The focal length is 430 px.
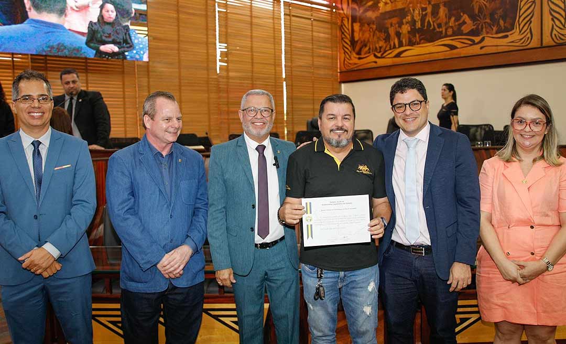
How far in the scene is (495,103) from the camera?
8.72 meters

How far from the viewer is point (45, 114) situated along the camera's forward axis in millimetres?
2301

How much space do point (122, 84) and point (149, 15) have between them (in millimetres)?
1431

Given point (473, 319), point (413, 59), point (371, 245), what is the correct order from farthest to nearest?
1. point (413, 59)
2. point (473, 319)
3. point (371, 245)

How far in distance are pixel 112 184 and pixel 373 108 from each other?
9.18 meters

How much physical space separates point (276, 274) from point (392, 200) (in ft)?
2.43

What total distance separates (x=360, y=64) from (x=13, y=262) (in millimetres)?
9693

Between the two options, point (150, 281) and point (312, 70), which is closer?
point (150, 281)

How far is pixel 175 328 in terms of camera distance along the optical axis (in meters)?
2.37

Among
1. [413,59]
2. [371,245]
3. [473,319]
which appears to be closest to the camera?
[371,245]

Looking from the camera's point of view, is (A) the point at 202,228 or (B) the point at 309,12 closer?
(A) the point at 202,228

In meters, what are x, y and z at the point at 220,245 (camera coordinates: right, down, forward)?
(-0.33, 0.39, 2.30)

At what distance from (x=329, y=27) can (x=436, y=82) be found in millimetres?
3262

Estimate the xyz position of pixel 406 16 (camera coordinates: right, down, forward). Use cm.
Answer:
(276, -347, 971)

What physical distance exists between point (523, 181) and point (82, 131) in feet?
15.8

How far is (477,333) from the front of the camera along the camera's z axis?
2.88 meters

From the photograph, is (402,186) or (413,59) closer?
(402,186)

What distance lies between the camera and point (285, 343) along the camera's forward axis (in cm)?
240

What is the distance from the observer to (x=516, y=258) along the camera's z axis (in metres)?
2.28

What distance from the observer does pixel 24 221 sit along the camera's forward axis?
2.24m

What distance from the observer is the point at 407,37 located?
9742 mm

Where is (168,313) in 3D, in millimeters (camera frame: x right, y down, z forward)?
(-624, 772, 2369)

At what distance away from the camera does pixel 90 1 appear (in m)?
7.29
